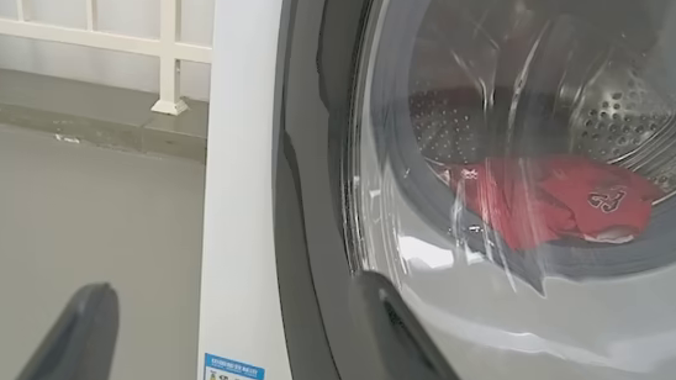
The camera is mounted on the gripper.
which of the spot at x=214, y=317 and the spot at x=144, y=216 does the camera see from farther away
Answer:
The spot at x=144, y=216
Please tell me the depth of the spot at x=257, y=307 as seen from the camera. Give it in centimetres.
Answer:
57 centimeters
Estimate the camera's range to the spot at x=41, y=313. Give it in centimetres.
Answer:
78 centimeters
